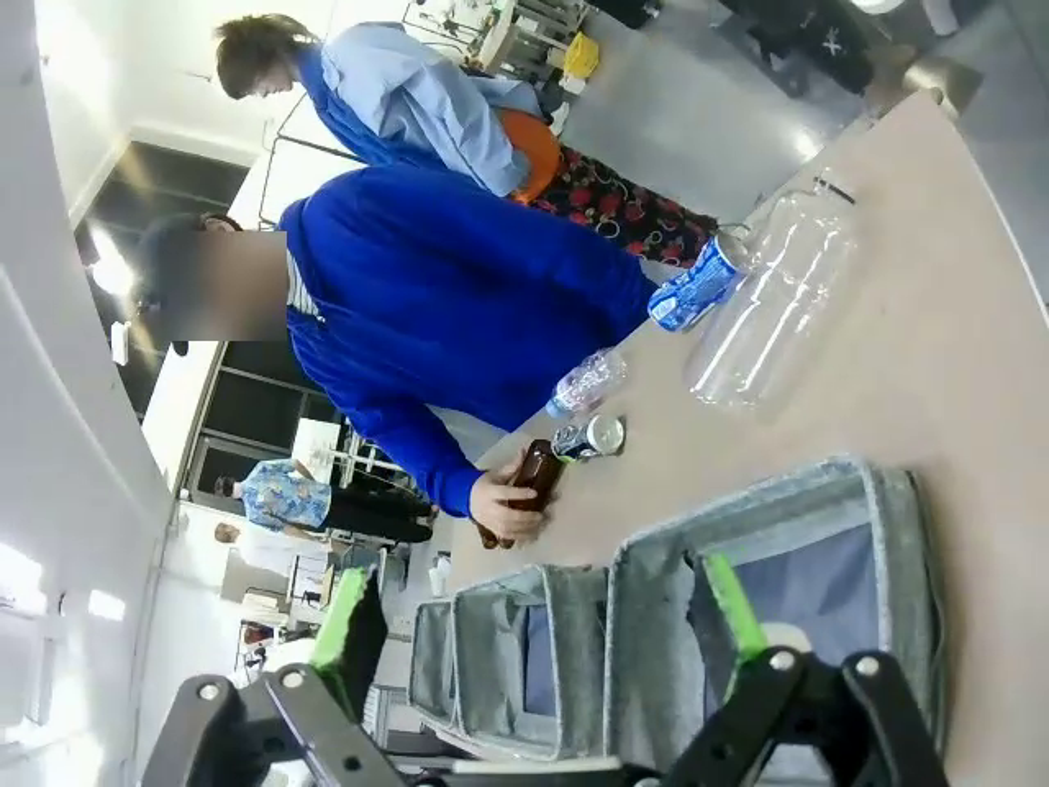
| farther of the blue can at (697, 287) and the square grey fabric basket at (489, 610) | The square grey fabric basket. |
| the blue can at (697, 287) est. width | 47 mm. |
